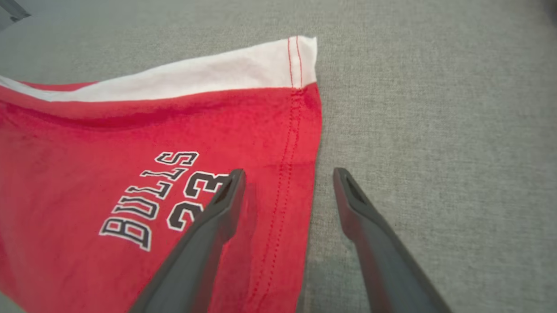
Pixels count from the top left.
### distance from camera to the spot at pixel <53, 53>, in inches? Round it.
9

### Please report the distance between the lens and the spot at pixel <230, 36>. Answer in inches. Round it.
7

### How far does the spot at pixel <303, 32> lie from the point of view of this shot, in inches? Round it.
7

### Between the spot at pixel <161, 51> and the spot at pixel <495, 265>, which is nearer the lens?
spot at pixel <495, 265>

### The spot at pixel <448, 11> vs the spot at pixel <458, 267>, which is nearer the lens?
spot at pixel <458, 267>

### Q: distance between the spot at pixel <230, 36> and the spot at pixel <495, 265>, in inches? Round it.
9

